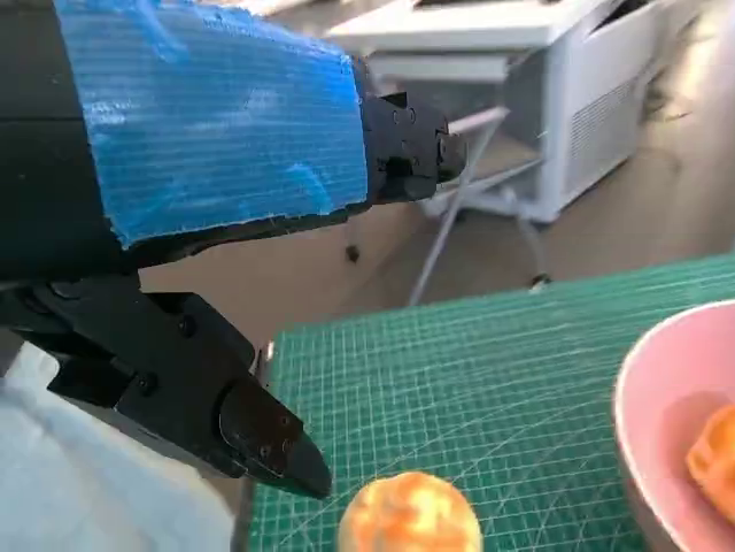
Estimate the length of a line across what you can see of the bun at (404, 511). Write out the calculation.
Physical size ≈ 7.3 cm
Endpoints: (345, 511), (473, 511)
Apparent size = 473 - 345 = 128 px
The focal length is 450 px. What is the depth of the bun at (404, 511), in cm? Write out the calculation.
Depth = focal length · physical size / apparent size = 450 · 7.3 / 128 = 25.7 cm
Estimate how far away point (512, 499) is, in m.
0.278
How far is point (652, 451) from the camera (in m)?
0.240
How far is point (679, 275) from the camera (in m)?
0.401
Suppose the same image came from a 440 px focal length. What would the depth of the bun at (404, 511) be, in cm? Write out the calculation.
Depth = focal length · physical size / apparent size = 440 · 7.3 / 128 = 25.1 cm
